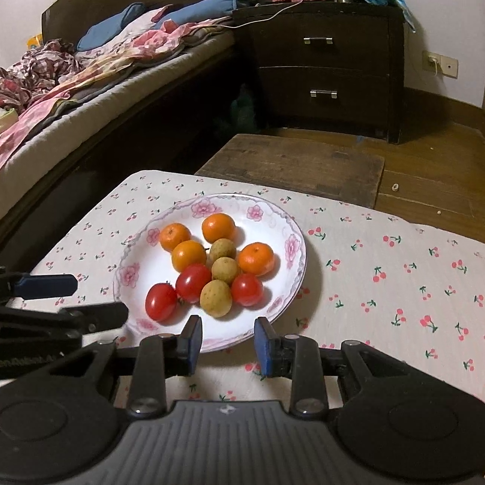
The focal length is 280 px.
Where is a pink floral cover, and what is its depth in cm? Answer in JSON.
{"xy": [433, 298], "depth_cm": 20.7}
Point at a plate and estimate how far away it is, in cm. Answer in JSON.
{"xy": [146, 265], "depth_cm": 29.5}
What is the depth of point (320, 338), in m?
0.219
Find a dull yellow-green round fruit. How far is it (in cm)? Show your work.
Location: (215, 299)
Edge pixels: (204, 286), (229, 310)
Size in pixels = √((229 − 204)² + (310 − 286)²) = 35 px
Actual size ≈ 2.9 cm
Distance = focal length × actual size ÷ size in pixels = 280 × 2.9 ÷ 35 = 23.2 cm
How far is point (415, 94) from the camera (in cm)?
87.7
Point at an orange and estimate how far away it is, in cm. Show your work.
Location: (256, 259)
Edge pixels: (240, 253), (274, 264)
Size in pixels = √((274 − 240)² + (264 − 253)²) = 36 px
Actual size ≈ 3.3 cm
Distance = focal length × actual size ÷ size in pixels = 280 × 3.3 ÷ 36 = 25.7 cm
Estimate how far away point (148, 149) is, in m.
0.577
